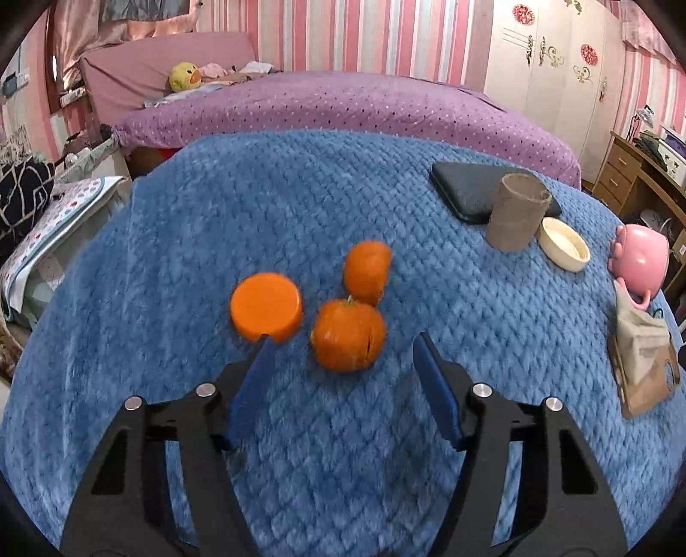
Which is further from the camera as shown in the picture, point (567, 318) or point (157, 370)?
point (567, 318)

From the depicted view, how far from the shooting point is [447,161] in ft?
0.799

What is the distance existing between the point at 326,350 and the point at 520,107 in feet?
8.190

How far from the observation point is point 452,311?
0.148m

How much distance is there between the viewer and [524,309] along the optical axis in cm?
14.8

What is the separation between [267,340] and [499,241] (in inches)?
7.17

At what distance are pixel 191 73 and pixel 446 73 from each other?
2.250m

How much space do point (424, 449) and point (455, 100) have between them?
116.6 centimetres

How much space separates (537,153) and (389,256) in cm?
92.2

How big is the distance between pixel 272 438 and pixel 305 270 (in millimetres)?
101

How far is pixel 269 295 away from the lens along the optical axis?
0.137m

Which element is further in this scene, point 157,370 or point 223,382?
point 157,370

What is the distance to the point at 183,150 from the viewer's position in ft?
0.960

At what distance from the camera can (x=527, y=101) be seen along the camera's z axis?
1458 mm

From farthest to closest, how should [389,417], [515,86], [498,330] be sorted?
[515,86] > [498,330] > [389,417]

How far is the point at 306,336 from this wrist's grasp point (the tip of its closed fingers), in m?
0.019

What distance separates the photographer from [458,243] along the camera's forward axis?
0.190 m

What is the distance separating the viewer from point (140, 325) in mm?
124

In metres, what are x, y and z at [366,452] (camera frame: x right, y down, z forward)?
(0.010, 0.078, 0.095)

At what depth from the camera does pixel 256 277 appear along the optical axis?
0.471 ft

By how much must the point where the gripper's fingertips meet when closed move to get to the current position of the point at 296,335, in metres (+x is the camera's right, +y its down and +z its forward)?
(-0.024, -0.002, 0.004)

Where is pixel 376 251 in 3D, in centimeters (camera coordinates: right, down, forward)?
(1.9, -1.2, 14.6)

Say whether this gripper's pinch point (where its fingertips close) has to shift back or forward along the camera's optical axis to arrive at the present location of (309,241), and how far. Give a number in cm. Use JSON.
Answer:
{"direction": "forward", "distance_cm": 5.1}

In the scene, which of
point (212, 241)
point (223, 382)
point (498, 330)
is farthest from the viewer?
point (212, 241)

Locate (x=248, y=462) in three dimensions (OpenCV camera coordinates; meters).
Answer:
(-0.041, 0.082, 0.087)

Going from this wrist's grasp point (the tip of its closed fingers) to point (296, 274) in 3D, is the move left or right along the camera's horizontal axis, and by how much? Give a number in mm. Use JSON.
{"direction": "left", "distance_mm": 29}

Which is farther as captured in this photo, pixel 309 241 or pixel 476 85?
pixel 476 85
